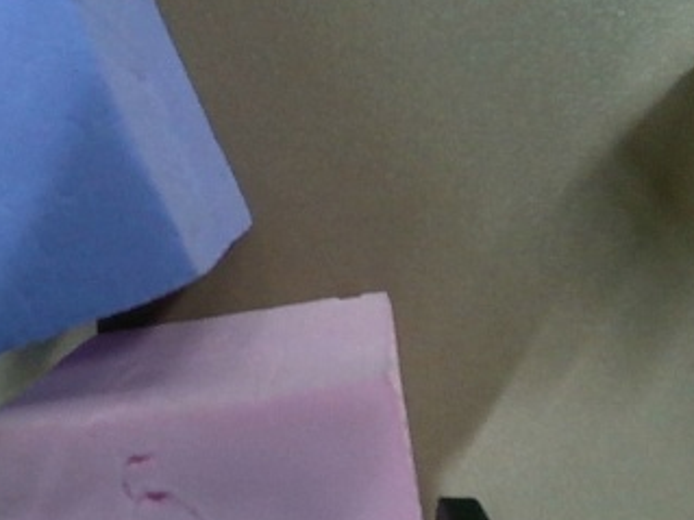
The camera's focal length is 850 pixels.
What's the depth of the point at (x=414, y=85) in this frame, in centimeters? Round it. Number only.
=> 17
What's the distance to the point at (x=305, y=508) from the camera position, in centimeters? Round it. Number only.
=> 12
Give me the depth of the point at (x=203, y=122). Answer in centimeters. Round it. Number only.
=> 16
Depth of the point at (x=344, y=51) from the viewer, in centimeters? Round it. Number only.
=> 17
Let me know the depth of the point at (x=575, y=9). Answer in centimeters. Round it. Number only.
=> 16
